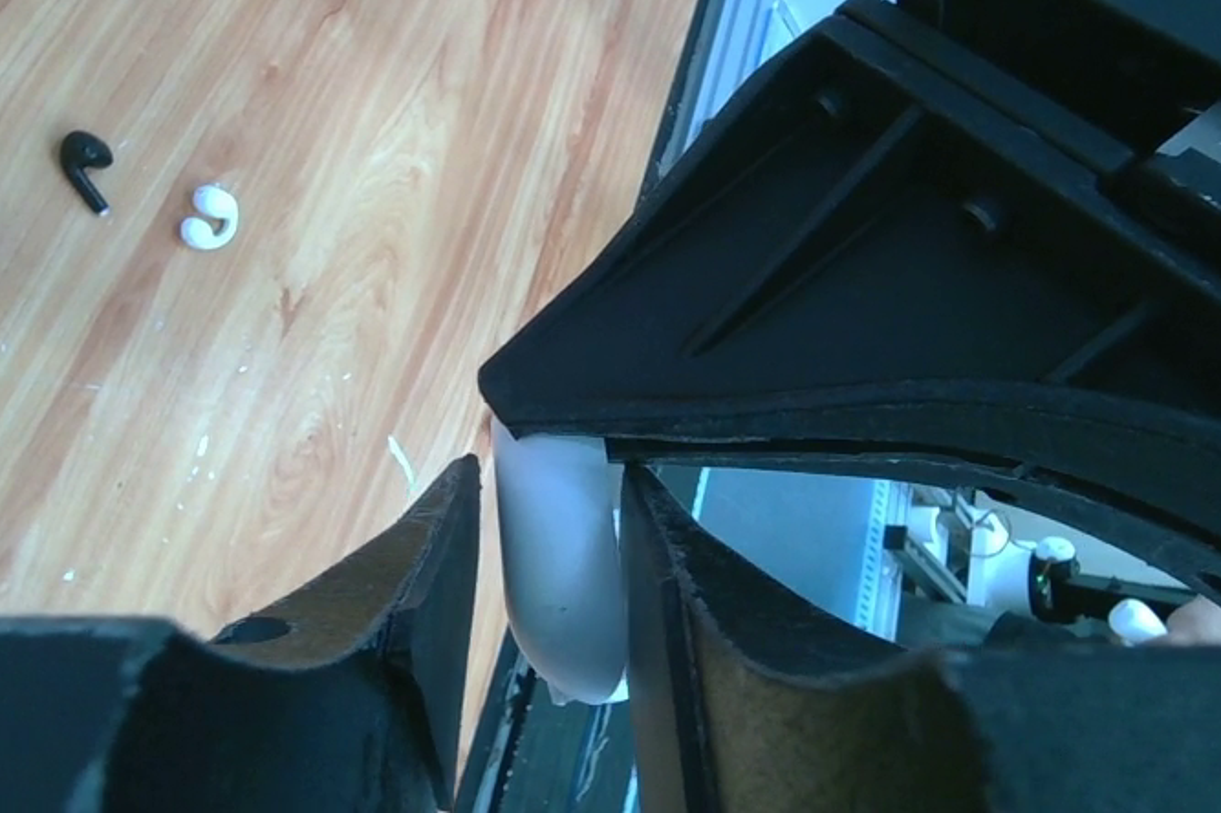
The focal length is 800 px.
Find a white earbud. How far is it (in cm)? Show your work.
Location: (215, 200)
Endpoints: (200, 249), (224, 191)
Span in pixels = √((224 - 200)² + (249 - 191)²) = 63 px
Actual span ≈ 2.7 cm
Distance from the camera = focal length · actual span / span in pixels = 800 · 2.7 / 63 = 34.3 cm
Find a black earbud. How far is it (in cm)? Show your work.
Location: (86, 152)
Endpoints: (82, 199), (87, 133)
Span in pixels = √((87 - 82)² + (199 - 133)²) = 66 px
Actual span ≈ 2.5 cm
Distance from the camera = focal length · actual span / span in pixels = 800 · 2.5 / 66 = 30.3 cm
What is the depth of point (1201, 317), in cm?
8.9
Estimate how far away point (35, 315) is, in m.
0.30
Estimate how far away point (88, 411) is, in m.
0.31
